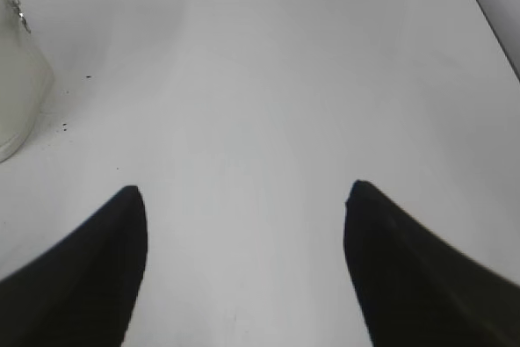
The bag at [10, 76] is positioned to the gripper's left.
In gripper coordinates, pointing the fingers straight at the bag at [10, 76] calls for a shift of 198 mm left and 40 mm down.
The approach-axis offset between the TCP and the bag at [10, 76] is 263 mm.
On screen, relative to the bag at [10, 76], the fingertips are lower.
